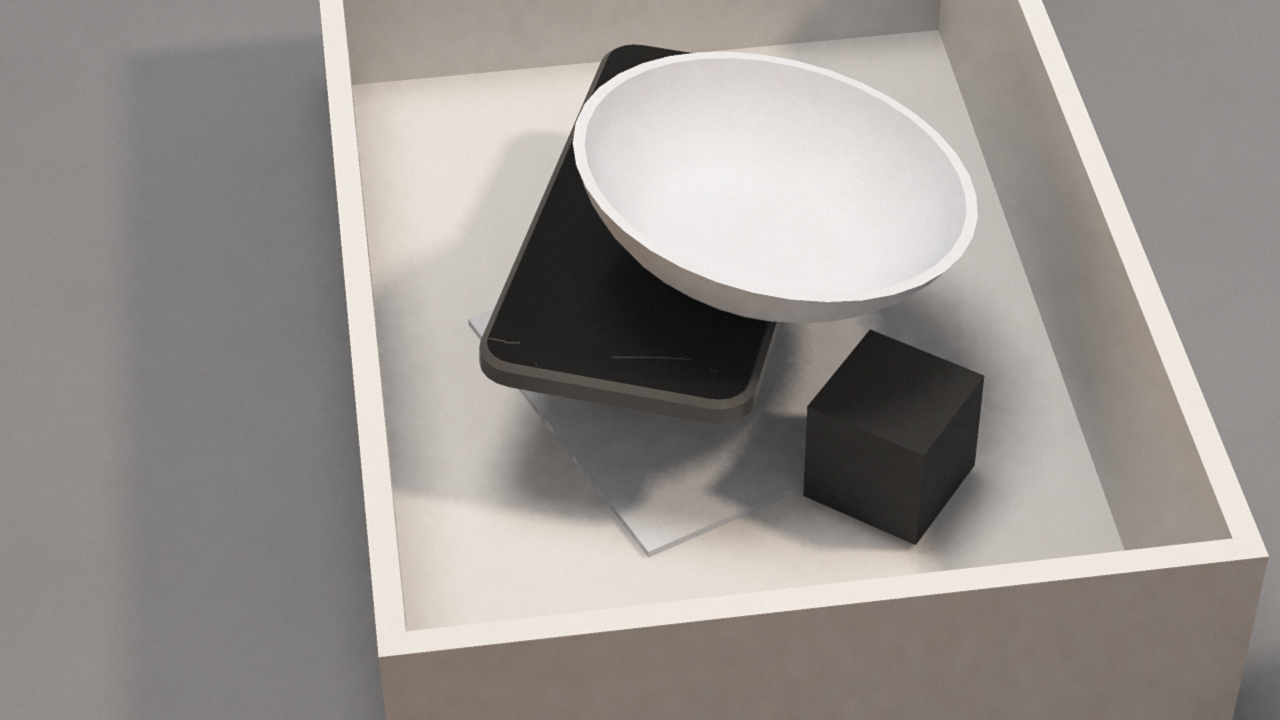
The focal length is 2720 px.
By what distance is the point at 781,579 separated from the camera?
27.70 inches

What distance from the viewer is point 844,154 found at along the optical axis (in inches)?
29.45

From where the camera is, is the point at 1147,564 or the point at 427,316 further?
the point at 427,316

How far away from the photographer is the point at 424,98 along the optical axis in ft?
2.782

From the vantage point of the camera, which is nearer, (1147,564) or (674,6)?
(1147,564)

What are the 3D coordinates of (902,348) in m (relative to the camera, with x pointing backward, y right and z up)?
(-0.713, 0.069, 0.003)

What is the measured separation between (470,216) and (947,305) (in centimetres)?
14.4

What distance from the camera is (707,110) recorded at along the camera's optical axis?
748mm

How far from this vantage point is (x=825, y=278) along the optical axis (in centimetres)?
71.8

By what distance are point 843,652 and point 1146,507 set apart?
111 mm

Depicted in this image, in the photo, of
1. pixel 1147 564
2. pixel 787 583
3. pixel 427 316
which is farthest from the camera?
pixel 427 316

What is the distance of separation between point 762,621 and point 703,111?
192 millimetres

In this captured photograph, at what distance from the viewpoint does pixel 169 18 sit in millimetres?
884

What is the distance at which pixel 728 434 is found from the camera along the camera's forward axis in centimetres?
73.8

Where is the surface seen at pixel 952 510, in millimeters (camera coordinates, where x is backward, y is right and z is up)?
(-720, 83, -40)

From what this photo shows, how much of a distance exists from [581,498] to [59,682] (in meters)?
0.143

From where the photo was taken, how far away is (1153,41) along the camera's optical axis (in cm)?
87.0
